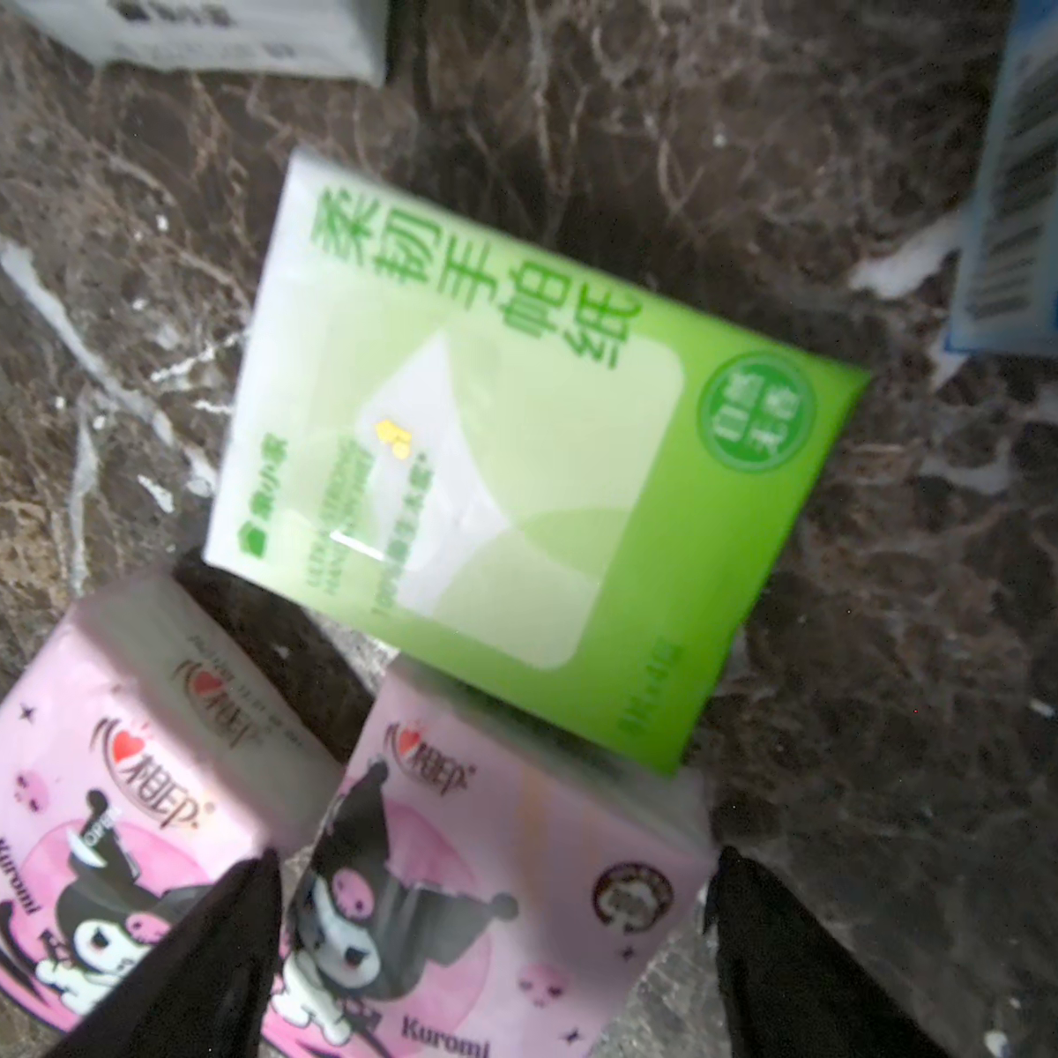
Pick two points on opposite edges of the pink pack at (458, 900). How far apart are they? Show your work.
Real size ≈ 5.2 cm
Edges: (315, 846), (644, 972)
Apparent size = sqrt((644 - 315)^2 + (972 - 846)^2) = 352 px
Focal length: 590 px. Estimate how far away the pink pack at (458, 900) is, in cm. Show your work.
Depth = focal length * real size / apparent size = 590 * 5.2 / 352 = 8.7 cm
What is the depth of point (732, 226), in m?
0.088
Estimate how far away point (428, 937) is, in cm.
8.8
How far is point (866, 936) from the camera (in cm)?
10.4
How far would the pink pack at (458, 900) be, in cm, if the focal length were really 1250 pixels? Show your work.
Depth = focal length * real size / apparent size = 1250 * 5.2 / 352 = 18.5 cm
